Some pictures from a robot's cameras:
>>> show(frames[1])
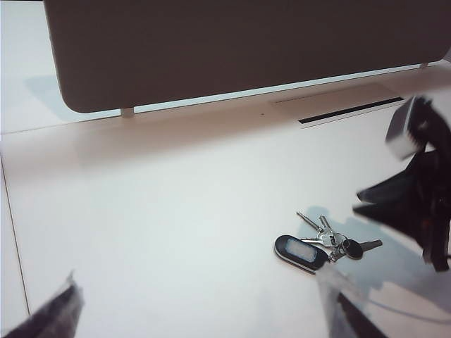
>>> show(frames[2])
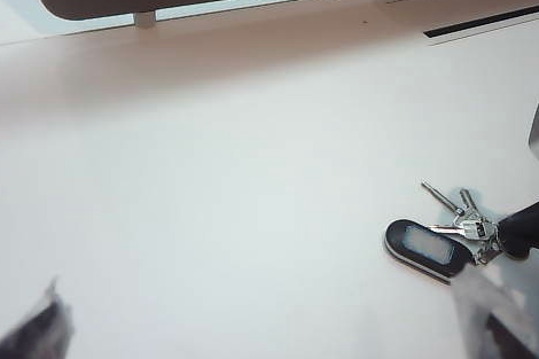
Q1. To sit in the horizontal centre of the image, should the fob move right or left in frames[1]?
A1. left

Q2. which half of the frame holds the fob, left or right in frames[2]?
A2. right

